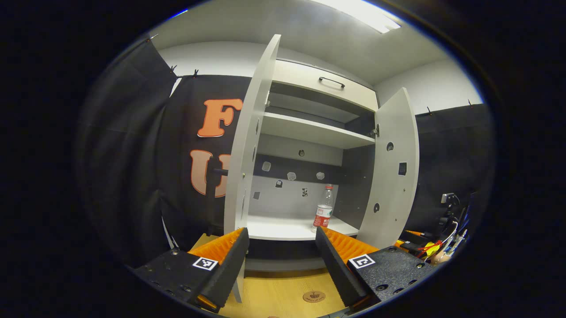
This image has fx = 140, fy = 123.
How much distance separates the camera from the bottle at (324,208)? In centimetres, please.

47.0cm

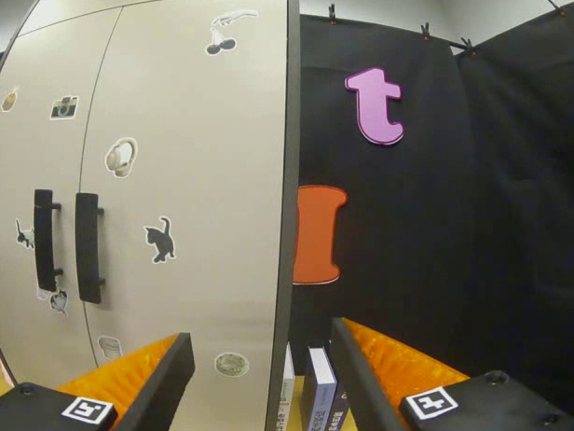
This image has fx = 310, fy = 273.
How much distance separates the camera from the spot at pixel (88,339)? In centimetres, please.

33.5cm

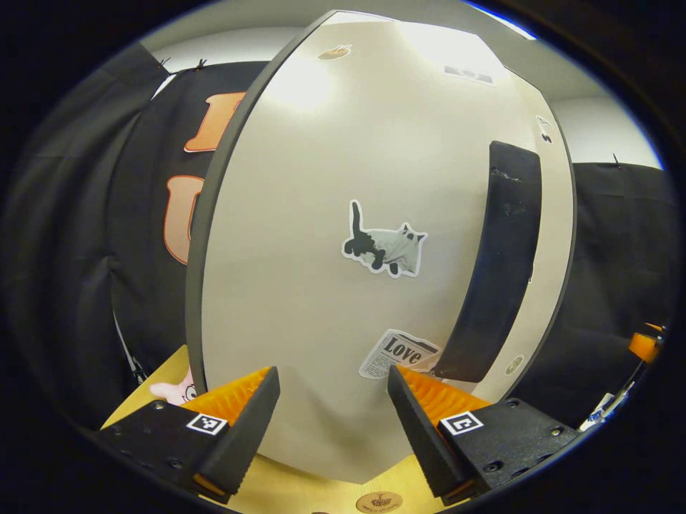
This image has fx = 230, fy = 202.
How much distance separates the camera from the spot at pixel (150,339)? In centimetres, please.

53.7cm

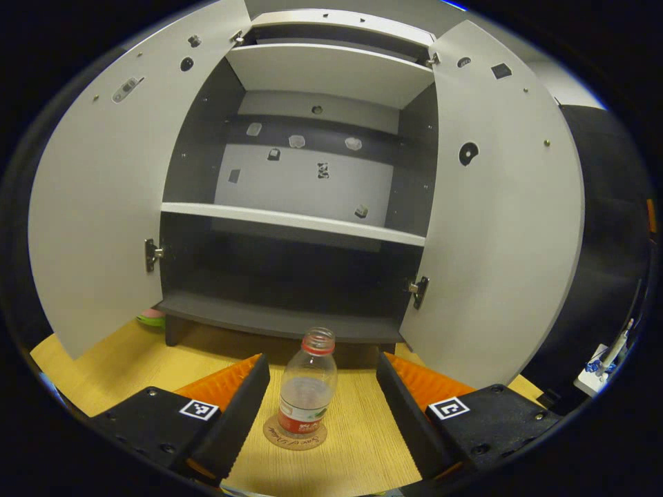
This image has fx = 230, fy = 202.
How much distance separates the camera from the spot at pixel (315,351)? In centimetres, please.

18.1cm

